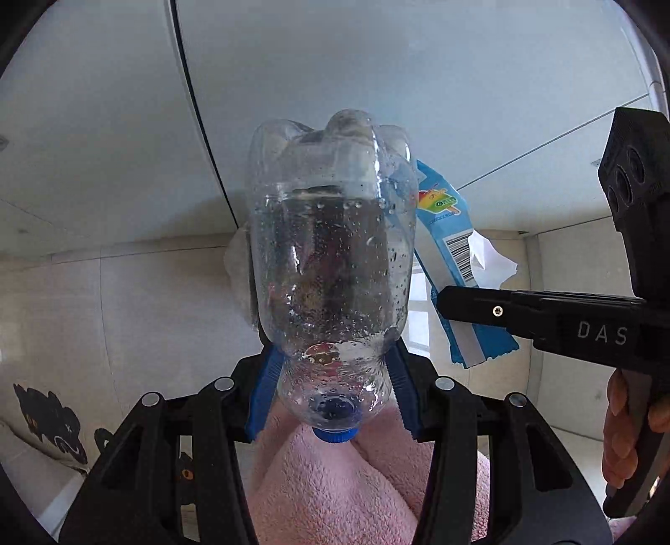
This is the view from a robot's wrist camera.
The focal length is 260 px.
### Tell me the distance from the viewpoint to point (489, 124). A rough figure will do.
Estimated at 7 inches.

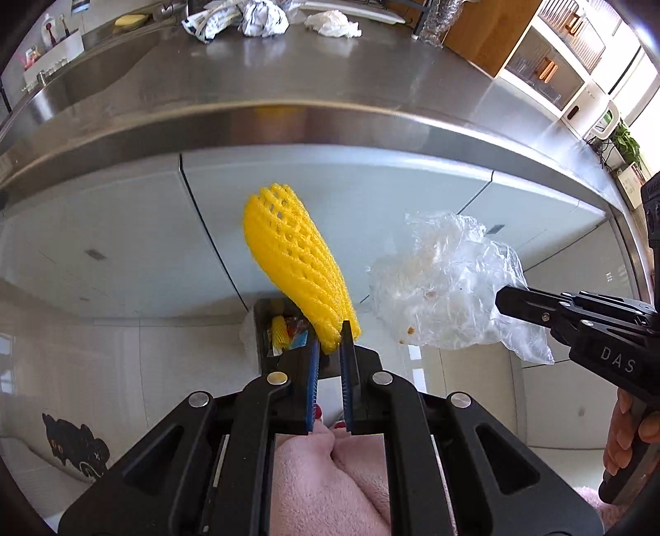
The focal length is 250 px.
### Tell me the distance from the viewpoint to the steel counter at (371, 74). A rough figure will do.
Estimated at 7 inches.

